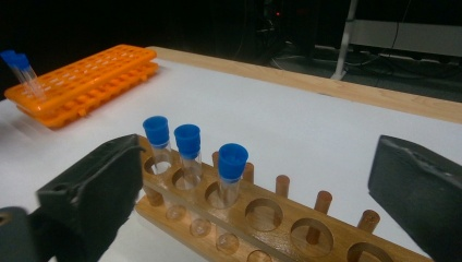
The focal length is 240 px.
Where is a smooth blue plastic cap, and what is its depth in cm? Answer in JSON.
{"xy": [156, 122], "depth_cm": 16.2}
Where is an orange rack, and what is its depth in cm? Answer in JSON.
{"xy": [81, 85], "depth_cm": 39.0}
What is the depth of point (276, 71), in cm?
51.9
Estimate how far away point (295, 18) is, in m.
1.816
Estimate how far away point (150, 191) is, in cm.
22.0
